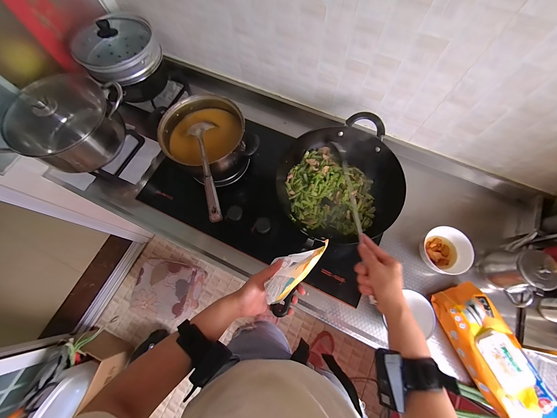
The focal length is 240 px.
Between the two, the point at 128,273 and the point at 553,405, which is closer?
the point at 553,405

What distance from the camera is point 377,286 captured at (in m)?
0.404

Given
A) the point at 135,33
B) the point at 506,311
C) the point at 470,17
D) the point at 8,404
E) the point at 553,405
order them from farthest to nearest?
the point at 8,404, the point at 135,33, the point at 506,311, the point at 553,405, the point at 470,17

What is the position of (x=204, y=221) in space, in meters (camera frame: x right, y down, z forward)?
(-0.301, 0.051, 0.957)

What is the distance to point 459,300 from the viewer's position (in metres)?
0.579

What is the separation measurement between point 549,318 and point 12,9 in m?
1.645

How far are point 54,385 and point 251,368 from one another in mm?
1088

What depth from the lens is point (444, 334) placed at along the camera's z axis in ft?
1.992

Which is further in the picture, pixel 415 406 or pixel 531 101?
pixel 531 101

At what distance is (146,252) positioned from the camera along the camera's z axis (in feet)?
4.562

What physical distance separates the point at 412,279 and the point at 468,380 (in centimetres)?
25.4

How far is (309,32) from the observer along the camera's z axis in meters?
0.588

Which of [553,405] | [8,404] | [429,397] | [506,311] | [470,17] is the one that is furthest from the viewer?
[8,404]

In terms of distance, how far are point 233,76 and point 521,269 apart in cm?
100.8

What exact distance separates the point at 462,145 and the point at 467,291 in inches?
15.98

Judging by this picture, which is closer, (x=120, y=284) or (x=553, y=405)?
(x=553, y=405)

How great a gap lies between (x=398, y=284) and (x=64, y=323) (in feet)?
5.358

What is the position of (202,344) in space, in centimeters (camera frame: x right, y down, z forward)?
(-13.0, 23.3, 40.5)

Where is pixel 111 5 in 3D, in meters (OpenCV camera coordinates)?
(-0.592, -0.719, 0.832)

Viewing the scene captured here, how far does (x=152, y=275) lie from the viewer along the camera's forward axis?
3.625 ft

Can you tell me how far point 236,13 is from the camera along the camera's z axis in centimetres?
63.8

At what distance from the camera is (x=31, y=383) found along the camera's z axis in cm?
95.8

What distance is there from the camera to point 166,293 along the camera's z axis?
1090mm
